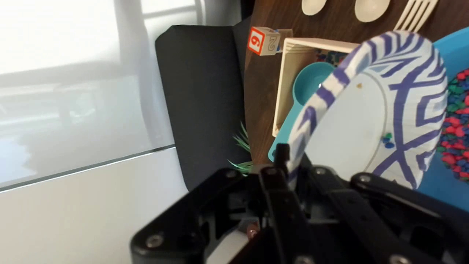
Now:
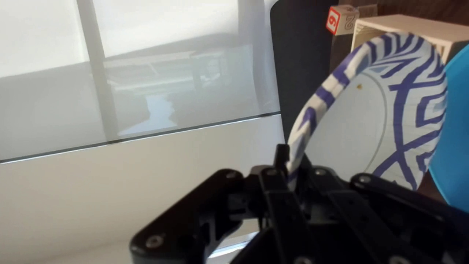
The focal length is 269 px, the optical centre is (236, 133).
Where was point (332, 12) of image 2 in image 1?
[254, 32]
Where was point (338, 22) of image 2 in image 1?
[262, 42]
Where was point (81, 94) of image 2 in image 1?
out of view
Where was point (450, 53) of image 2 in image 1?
hidden
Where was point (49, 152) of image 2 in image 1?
out of view
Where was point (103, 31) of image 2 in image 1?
out of view
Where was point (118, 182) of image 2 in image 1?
out of view
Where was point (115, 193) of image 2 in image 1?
out of view
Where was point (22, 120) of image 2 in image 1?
out of view
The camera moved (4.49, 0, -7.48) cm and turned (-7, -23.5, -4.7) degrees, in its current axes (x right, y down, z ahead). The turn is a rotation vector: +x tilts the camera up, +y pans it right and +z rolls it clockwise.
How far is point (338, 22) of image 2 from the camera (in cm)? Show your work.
Match in image 1: (262, 42)
Lens distortion: small
Corrected for the turn = (262, 42) rotated by (7, 23.5, 4.7) degrees = (402, -6)
Parallax in x = 402 − 338 = 64 px
Pixels from centre = 402 − 236 = 166 px
Depth = (focal length × move right − pixels from centre × move ahead) / parallax = (269 × 4.49 − 166 × (-7.48)) / 64 = (1207.81 − (-1241.68)) / 64 = 2449.49 / 64 = 38.3 cm
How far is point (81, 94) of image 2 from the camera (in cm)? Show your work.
Match in image 1: out of view, so can't triangulate
Estimated depth ≈ 104.1 cm
